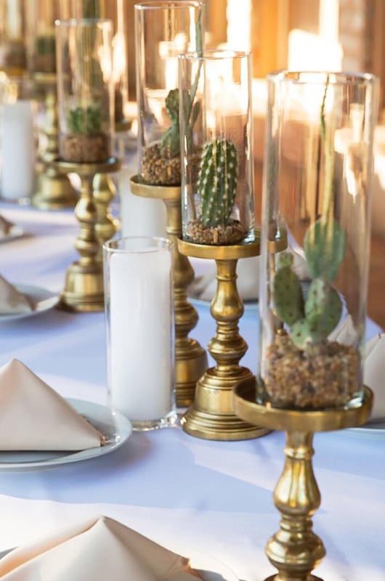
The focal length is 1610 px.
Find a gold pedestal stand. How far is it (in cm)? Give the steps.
Location: (183, 309)
Edge pixels: (163, 187), (189, 404)
Size in the image = √((189 − 163)² + (404 − 187)²) = 219 px
Real size ≈ 24.1 cm
Distance = focal length × real size ÷ size in the image = 1610 × 24.1 ÷ 219 = 177.2 cm
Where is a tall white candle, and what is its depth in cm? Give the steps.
Location: (141, 332)
Edge pixels: (139, 239), (142, 420)
Size in the image = √((142 − 139)² + (420 − 239)²) = 181 px
Real size ≈ 18.8 cm
Distance = focal length × real size ÷ size in the image = 1610 × 18.8 ÷ 181 = 167.2 cm
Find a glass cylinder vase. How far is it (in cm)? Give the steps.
Location: (315, 238)
Edge pixels: (309, 407), (321, 72)
Size in the image = √((321 − 309)² + (407 − 72)²) = 335 px
Real size ≈ 24.9 cm
Distance = focal length × real size ÷ size in the image = 1610 × 24.9 ÷ 335 = 119.7 cm
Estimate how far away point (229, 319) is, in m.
1.653
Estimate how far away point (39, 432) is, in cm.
155.3
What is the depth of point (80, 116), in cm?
221.9
